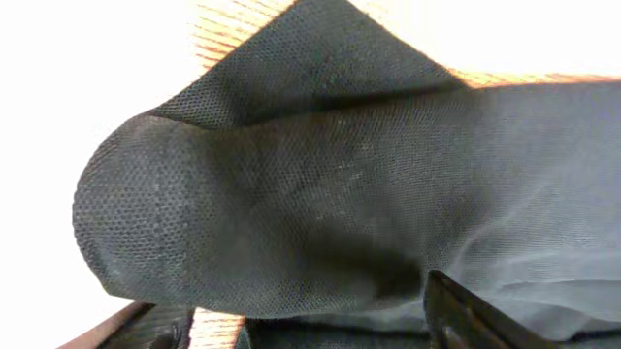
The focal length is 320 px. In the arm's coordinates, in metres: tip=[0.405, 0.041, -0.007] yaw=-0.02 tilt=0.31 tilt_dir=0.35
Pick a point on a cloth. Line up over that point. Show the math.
Cloth: at (328, 174)
Going straight down, the gripper lands at: (307, 286)
Offset right in the image ≈ 0.005 m
Offset up in the image ≈ 0.035 m
Image right, in the arm's axes = (cos(yaw), sin(yaw)) = (cos(-0.02), sin(-0.02)) = (1.000, -0.020)
Image up, in the arm's axes = (-sin(yaw), cos(yaw)) = (0.020, 1.000)
Move = offset right · image right + offset up · image up = 0.005 · (1.000, -0.020) + 0.035 · (0.020, 1.000) = (0.006, 0.035) m
New position = tip + move = (0.405, 0.041) + (0.006, 0.035) = (0.411, 0.076) m
Length of the move = √(0.006² + 0.035²) = 0.036 m
Lined up to begin with (within 0.02 m)? 0.036 ≥ 0.02, so no
